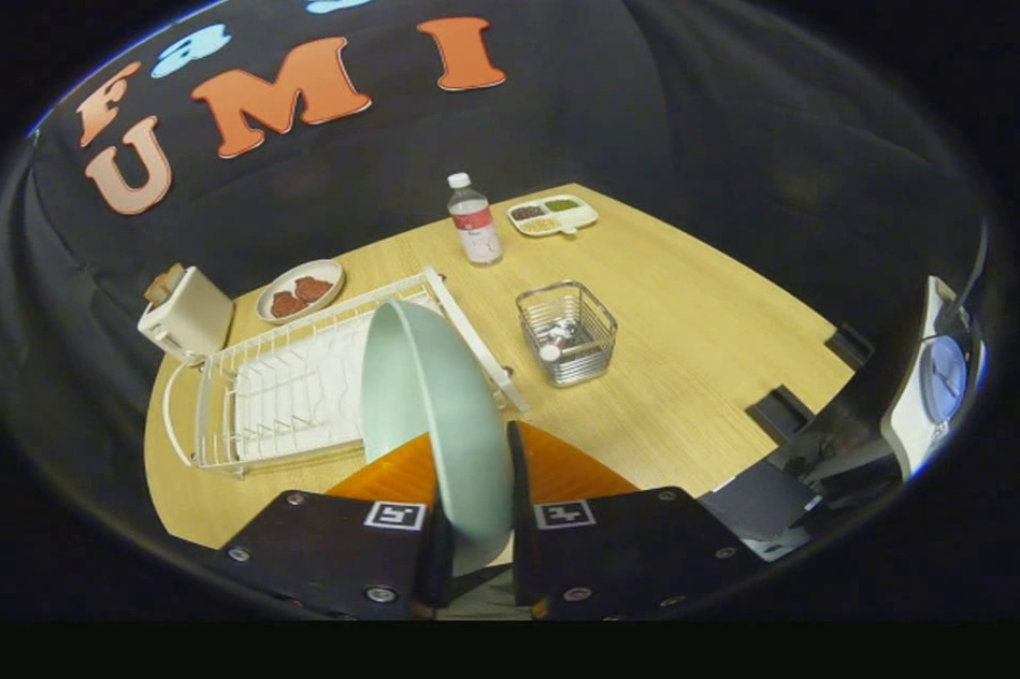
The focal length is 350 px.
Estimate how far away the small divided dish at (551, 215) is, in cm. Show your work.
Real size: about 17.1 cm
Opposite edges: (508, 216), (597, 213)
Size in pixels = sqrt((597 - 508)^2 + (216 - 213)^2) = 89 px
Distance = focal length * real size / size in pixels = 350 * 17.1 / 89 = 67.2 cm
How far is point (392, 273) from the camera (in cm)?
64.0
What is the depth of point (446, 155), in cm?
74.1
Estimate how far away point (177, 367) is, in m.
0.55
